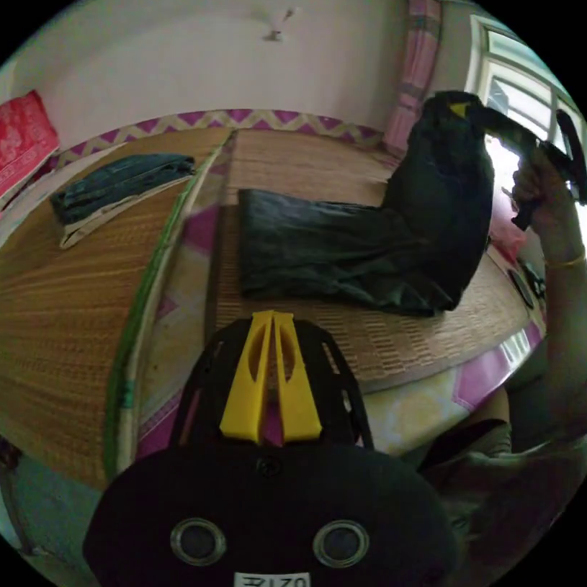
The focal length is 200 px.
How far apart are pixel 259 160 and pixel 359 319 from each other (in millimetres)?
764

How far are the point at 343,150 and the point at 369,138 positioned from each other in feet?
2.94

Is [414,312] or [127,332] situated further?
[414,312]

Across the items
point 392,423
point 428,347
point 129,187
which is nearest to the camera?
point 392,423

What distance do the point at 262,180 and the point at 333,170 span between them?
388 mm

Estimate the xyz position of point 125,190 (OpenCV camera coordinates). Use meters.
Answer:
(-0.416, -0.274, 0.371)

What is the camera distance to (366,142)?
5.632ft

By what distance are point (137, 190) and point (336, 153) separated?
1.11 meters

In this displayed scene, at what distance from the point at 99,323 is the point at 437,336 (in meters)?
0.54

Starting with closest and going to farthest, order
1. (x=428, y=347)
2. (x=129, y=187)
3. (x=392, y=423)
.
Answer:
1. (x=392, y=423)
2. (x=428, y=347)
3. (x=129, y=187)

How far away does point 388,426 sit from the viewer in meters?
0.20

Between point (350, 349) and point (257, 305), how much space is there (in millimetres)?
142

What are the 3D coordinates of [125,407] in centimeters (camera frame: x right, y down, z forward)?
(-18.4, 12.2, 15.2)

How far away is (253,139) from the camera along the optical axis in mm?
1062

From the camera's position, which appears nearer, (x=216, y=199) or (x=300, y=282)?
(x=300, y=282)

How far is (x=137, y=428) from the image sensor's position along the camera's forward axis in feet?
0.50

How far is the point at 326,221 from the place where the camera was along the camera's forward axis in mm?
434

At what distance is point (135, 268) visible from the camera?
277mm

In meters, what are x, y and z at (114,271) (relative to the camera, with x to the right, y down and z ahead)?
(-0.304, -0.044, 0.264)

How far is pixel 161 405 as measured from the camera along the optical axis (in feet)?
0.58

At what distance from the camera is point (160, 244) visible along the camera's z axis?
1.057 ft

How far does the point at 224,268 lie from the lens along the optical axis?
0.32 m

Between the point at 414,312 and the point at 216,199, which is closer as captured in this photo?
the point at 414,312
